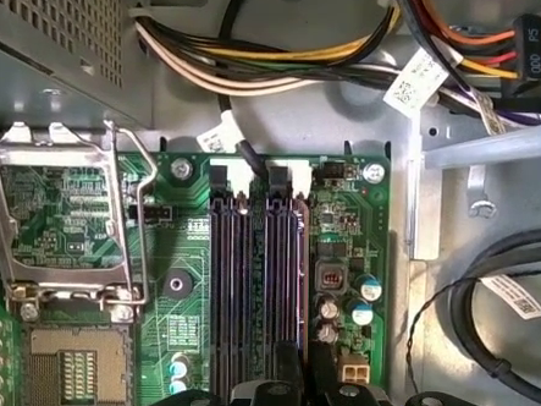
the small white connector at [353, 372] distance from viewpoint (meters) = 0.17
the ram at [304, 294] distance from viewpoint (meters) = 0.17
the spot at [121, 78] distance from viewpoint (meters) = 0.15
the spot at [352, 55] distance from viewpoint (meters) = 0.18
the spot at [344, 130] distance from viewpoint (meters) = 0.19
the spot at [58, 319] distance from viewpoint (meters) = 0.18
